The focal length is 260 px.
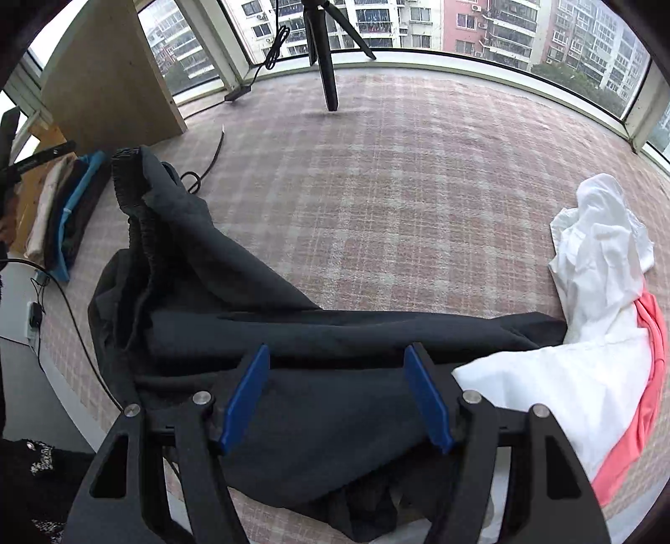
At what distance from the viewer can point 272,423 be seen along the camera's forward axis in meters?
0.153

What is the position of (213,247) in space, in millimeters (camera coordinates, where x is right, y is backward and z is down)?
(-100, -195, -27)

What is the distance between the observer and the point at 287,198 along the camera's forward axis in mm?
236

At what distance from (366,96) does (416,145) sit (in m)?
0.115

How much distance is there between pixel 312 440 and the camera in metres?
0.143

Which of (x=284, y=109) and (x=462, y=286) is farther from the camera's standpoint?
(x=284, y=109)

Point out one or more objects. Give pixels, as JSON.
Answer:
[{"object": "white garment", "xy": [586, 301]}]

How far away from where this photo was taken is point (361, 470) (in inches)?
5.01

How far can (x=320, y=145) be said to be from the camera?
0.251 metres

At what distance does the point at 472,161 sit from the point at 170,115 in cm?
47.7

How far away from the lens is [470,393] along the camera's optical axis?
7.1cm

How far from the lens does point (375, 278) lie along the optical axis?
0.634 ft

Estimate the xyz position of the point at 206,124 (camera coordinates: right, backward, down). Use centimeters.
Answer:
(-20.9, -32.8, -25.5)

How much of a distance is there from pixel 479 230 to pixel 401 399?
0.146m

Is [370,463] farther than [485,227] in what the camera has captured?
No

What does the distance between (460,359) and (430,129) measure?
0.762 feet

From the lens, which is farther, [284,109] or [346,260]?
[284,109]

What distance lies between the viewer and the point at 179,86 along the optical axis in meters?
0.395
